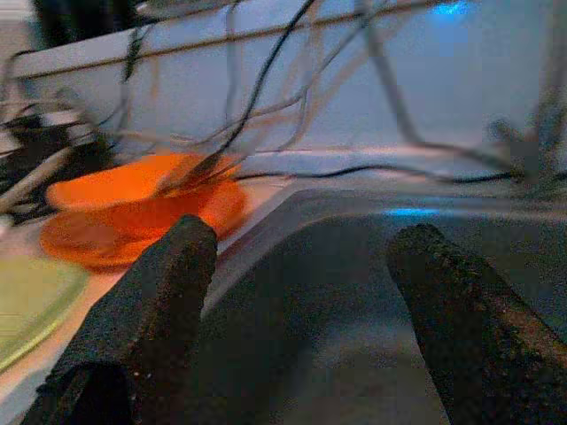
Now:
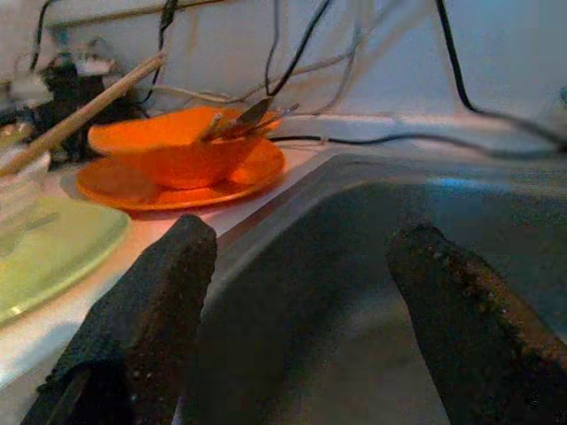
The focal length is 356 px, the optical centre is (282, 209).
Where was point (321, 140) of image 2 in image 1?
[284, 175]
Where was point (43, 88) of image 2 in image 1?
[9, 141]
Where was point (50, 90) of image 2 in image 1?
[15, 143]
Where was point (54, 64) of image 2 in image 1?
[20, 116]
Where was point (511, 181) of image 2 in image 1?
[459, 208]
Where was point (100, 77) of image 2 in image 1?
[65, 127]
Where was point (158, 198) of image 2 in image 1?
[120, 250]
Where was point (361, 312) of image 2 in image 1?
[332, 345]
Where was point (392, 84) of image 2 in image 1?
[346, 120]
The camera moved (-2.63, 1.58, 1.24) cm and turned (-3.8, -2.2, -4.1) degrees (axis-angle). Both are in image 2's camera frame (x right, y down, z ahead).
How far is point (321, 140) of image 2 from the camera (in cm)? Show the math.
Match in image 1: (284, 175)
Lens distortion: small
With the camera's turn undone = (284, 175) rotated by (3.8, 2.2, 4.1) degrees = (301, 152)
Shift in x = 301 - 321 = -20 px
Pixels from centre = 301 - 282 = 19 px
Depth = (focal length * move right - pixels from centre * move ahead) / shift = (356 * (-2.63) - 19 * 1.24) / (-20) = (-936.28 - 23.56) / (-20) = -959.84 / (-20) = 48.0 cm
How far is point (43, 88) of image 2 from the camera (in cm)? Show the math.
Match in image 1: (9, 141)
Lens distortion: small
With the camera's turn undone = (9, 141) rotated by (3.8, 2.2, 4.1) degrees = (32, 100)
Shift in y = 100 - 88 = 12 px
Pixels from centre = 100 - 209 = -109 px
Depth = (focal length * move down - pixels from centre * move ahead) / shift = (356 * 1.58 - (-109) * 1.24) / 12 = (562.48 - (-135.16)) / 12 = 697.64 / 12 = 58.1 cm
